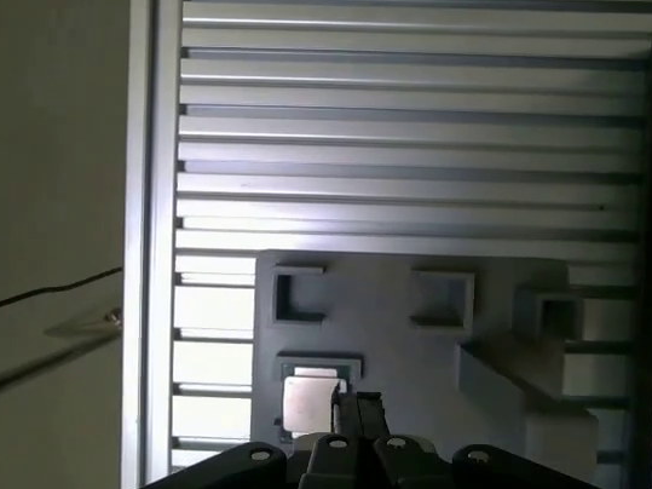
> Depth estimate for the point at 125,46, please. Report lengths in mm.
1173 mm
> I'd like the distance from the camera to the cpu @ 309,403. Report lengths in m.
0.315 m
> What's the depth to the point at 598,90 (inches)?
13.3 in
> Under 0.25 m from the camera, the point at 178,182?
no
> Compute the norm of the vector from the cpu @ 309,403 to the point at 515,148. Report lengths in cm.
22.6 cm
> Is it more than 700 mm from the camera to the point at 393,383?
no
